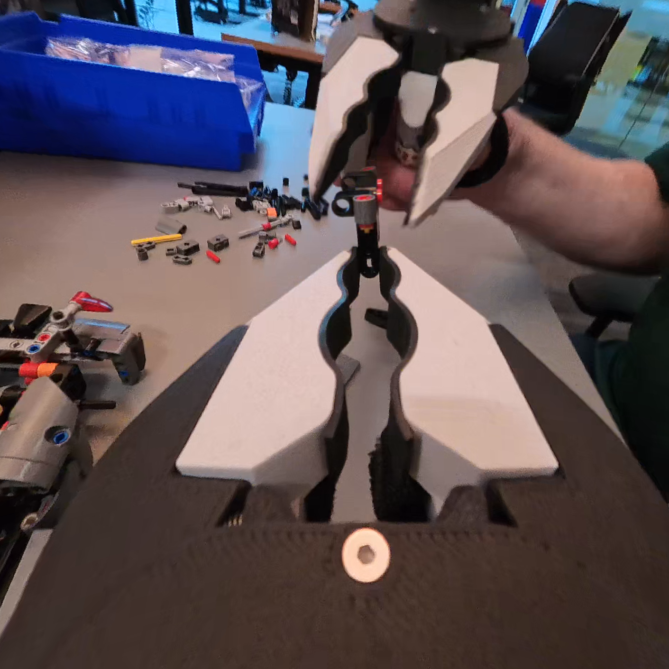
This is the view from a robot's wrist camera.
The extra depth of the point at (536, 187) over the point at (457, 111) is 0.134 meters.
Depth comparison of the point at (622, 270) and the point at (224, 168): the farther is the point at (224, 168).
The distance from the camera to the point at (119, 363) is 0.234 meters.
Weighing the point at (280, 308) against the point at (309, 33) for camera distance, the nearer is the point at (280, 308).
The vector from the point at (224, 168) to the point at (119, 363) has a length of 0.308 meters.
